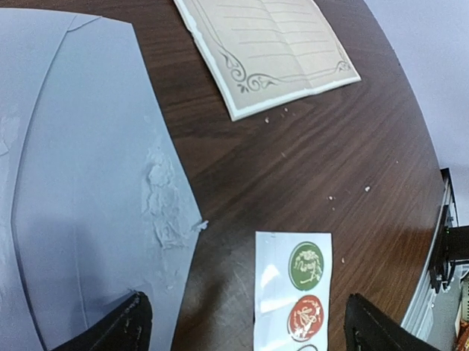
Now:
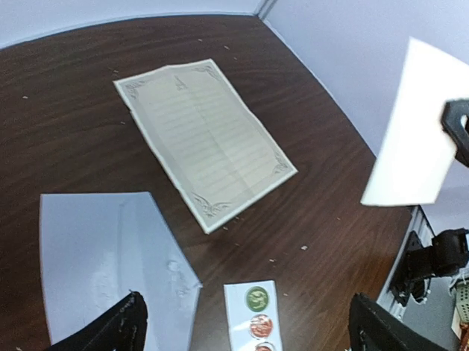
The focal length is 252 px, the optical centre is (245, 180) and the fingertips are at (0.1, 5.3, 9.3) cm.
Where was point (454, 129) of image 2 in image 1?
out of view
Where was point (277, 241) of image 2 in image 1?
[338, 167]
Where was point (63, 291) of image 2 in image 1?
out of view
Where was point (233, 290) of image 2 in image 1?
[270, 242]
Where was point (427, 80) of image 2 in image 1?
out of view
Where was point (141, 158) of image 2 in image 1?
out of view
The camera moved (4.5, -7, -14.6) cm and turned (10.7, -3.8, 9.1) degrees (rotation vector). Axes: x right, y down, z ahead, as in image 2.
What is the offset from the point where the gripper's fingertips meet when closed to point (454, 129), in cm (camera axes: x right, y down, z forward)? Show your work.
Match in image 1: out of view, so can't triangulate
Depth ≈ 11.9 cm
Right of the camera ≈ 13.3 cm
Down from the camera ≈ -3.3 cm
Offset = (right, down, depth) - fingertips = (13.3, -3.3, 11.9) - (0.1, 5.3, 9.3) = (13.2, -8.6, 2.6) cm
If I closed now, would that point be between the fingertips? no
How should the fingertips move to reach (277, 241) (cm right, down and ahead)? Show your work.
Match in image 1: (338, 167)
Lens distortion: small
Without the rotation = (338, 167) rotated by (-10.7, 3.8, -9.1) degrees = (358, 198)
Disparity in x = 358 - 277 = 81 px
Pixels from centre = 358 - 245 = 113 px
Depth = (focal length × move right - pixels from centre × move ahead) / disparity = (252 × 4.5 - 113 × (-14.6)) / 81 = (1134 - (-1649.8)) / 81 = 2783.8 / 81 = 34.4 cm
Right of the camera ≈ 4.5 cm
Down from the camera ≈ 8.4 cm
Offset = (right, down, depth) - fingertips = (4.5, 8.4, 34.4) - (0.1, 5.3, 9.3) = (4.4, 3.1, 25.1) cm
If I closed now, would that point be between the fingertips? no
